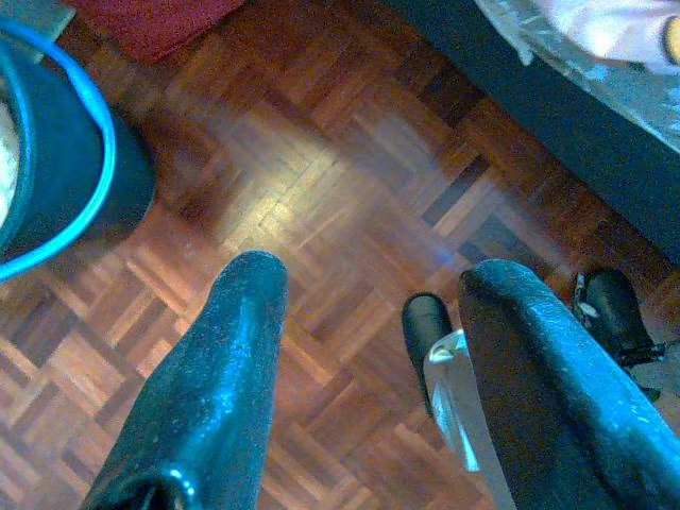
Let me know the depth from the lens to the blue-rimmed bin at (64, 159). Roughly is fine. Looks like 0.42 m.
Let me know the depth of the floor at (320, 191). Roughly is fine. Looks like 0.65 m.
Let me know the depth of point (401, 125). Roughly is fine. Looks like 0.63 m.
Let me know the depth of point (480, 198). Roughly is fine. Looks like 0.63 m.
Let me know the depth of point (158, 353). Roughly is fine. Looks like 0.69 m.
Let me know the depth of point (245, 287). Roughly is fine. Looks like 0.08 m.
